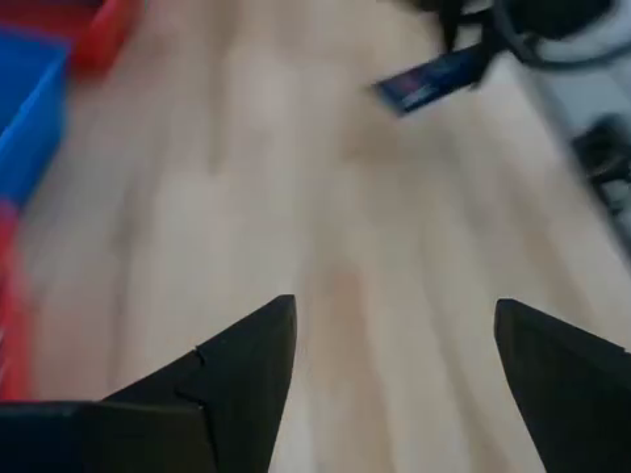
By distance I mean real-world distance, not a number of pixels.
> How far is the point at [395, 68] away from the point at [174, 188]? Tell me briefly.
~0.264 meters
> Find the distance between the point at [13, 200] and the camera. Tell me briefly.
Its depth is about 0.235 meters.
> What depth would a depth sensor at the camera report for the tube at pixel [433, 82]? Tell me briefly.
I'd say 0.355 meters.
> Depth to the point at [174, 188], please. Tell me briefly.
It's 0.276 meters away.
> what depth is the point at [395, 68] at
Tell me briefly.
0.425 meters from the camera.
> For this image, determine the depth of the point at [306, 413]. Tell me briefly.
Roughly 0.205 meters from the viewpoint.
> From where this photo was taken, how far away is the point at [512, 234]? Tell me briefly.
0.313 meters, roughly.
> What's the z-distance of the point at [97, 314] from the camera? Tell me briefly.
The depth is 0.217 meters.
